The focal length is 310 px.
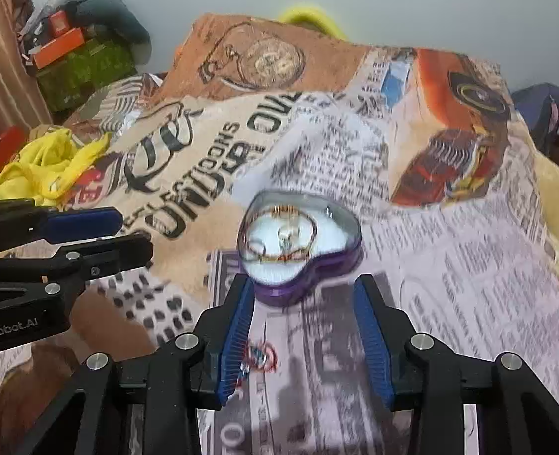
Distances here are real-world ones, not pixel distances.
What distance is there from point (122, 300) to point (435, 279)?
0.821 feet

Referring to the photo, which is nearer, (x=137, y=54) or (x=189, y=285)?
(x=189, y=285)

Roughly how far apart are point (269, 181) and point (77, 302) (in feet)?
0.697

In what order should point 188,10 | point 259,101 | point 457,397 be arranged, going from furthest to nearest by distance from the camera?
point 188,10 → point 259,101 → point 457,397

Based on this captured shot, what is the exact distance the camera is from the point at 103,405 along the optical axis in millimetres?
55

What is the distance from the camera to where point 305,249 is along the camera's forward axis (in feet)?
0.782

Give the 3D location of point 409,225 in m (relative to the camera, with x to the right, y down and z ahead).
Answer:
(0.118, -0.001, 0.263)

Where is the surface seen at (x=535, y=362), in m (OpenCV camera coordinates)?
(0.190, 0.108, 0.154)

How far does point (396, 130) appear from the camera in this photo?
33.4 centimetres

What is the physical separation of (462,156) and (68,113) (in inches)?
71.64

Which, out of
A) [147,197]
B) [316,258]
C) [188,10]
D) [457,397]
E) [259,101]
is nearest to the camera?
[457,397]

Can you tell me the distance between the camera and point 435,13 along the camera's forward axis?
0.921 meters

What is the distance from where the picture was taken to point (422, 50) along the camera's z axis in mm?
585

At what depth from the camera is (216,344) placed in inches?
3.20

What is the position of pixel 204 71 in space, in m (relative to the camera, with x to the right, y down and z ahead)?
(-0.154, -0.306, 0.538)

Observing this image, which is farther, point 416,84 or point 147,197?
point 416,84

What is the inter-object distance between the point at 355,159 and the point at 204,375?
0.280 metres

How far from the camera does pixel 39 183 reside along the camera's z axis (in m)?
0.482

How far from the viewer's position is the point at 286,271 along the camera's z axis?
224 mm

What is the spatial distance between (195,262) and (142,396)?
0.195 m

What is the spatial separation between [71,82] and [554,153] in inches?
100.60

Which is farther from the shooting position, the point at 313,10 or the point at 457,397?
the point at 313,10

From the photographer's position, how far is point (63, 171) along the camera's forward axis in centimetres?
50.4
